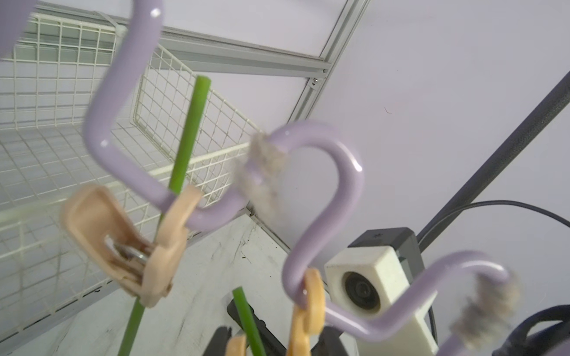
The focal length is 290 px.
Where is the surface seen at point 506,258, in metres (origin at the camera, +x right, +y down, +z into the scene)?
(0.408, 0.140, 0.551)

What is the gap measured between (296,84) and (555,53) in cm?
42.0

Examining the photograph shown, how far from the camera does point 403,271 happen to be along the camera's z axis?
142 mm

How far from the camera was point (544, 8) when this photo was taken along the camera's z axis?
0.45 metres

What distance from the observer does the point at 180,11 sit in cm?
30.0

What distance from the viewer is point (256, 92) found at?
511mm

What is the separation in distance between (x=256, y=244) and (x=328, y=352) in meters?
0.64

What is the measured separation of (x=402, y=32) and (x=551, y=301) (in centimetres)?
52.6

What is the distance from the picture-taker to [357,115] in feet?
2.07

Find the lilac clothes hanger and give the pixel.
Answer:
(124,70)

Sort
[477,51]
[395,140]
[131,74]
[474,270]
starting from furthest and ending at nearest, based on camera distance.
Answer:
[395,140] → [477,51] → [474,270] → [131,74]

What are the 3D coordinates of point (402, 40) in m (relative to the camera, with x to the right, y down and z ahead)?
(0.221, -0.243, 0.558)

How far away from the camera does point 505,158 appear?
0.918ft

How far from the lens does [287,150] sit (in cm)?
7.4

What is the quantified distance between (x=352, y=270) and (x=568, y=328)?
0.13 m

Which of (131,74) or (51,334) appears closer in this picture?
(131,74)

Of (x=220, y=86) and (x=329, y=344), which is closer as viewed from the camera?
(x=329, y=344)

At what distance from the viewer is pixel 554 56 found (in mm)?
458
